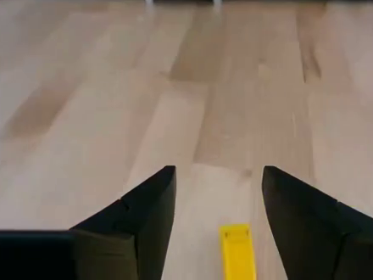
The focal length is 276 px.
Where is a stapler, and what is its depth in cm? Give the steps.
Position in the image: (236, 250)
Edges: (221, 254), (253, 250)
Apparent size = √((253 − 221)² + (254 − 250)²) = 32 px
Physical size ≈ 1.8 cm
Depth = focal length × physical size / apparent size = 276 × 1.8 / 32 = 15.5 cm
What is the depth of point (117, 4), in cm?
42.3
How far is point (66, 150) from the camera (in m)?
0.23
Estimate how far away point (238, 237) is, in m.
0.16
